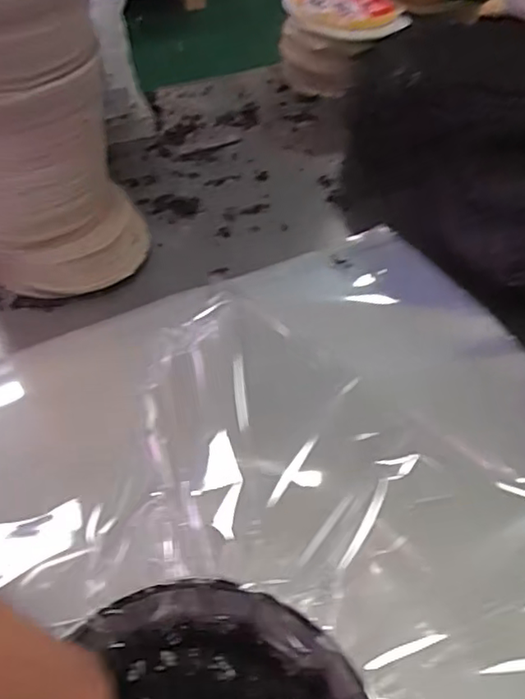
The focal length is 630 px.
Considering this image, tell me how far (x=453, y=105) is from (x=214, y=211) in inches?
10.87

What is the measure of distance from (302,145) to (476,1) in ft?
0.990

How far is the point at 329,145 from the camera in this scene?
84.7 centimetres

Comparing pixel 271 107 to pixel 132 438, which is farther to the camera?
pixel 271 107

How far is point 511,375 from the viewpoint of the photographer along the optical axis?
0.597m

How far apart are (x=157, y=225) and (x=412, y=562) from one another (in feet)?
1.499

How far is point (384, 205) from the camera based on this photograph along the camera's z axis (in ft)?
2.437

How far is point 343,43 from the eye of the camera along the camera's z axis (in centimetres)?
87.1

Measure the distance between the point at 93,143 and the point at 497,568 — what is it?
0.492 metres

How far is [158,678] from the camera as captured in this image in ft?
1.258

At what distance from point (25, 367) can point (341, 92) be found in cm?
61.9

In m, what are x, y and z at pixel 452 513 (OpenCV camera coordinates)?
(0.149, 0.130, 0.499)

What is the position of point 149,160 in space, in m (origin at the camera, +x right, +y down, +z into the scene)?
(-0.144, -0.238, 0.800)

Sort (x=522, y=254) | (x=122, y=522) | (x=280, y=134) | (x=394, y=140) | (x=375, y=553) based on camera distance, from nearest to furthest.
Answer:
(x=122, y=522) < (x=375, y=553) < (x=522, y=254) < (x=394, y=140) < (x=280, y=134)

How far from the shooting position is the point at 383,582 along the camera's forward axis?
1.591 feet

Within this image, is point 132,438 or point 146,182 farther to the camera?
point 146,182

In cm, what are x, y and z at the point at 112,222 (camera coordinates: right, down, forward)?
(-15.3, -12.8, 63.6)

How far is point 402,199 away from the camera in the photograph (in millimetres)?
735

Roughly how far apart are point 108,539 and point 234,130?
0.600m

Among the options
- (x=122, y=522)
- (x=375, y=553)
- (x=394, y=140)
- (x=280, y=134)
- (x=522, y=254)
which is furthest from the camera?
(x=280, y=134)

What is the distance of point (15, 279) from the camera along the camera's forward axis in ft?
2.062

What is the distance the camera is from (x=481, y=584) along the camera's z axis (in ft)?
1.561

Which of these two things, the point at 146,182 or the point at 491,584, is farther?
the point at 146,182
